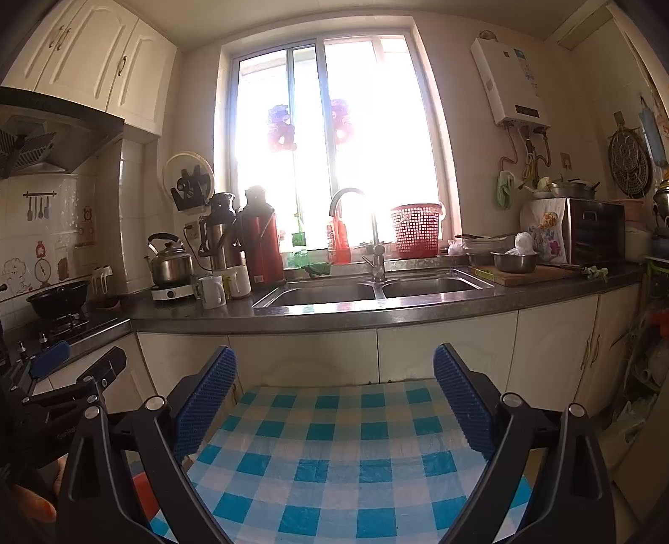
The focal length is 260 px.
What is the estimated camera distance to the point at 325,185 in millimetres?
1236

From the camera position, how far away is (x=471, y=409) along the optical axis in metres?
0.074

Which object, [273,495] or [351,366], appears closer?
[273,495]

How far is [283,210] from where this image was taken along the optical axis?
125.8 cm

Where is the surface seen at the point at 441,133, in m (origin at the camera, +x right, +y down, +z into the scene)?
(0.528, -0.688, 1.081)

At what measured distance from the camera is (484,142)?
983 mm

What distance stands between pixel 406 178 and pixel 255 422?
1.186 m

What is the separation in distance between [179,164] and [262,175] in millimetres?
453

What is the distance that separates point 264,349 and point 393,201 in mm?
908

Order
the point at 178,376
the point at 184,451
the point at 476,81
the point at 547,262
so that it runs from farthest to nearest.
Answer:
the point at 476,81
the point at 547,262
the point at 178,376
the point at 184,451

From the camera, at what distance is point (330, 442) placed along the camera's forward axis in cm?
43.7

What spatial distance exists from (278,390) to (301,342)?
0.520ft

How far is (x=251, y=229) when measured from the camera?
0.982 meters

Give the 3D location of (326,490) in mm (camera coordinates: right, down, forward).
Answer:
(-14, 353, 311)

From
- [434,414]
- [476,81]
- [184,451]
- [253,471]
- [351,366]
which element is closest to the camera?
[184,451]

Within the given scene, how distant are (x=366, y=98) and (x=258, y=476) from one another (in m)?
1.549

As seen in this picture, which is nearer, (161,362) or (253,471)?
(253,471)

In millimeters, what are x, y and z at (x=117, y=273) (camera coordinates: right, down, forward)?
(-1037, -1, 925)

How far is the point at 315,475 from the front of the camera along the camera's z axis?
0.348 metres

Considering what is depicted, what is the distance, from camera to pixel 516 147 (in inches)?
37.45

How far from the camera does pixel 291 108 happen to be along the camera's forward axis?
1197mm

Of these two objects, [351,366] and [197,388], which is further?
[351,366]

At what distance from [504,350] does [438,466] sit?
0.424 m
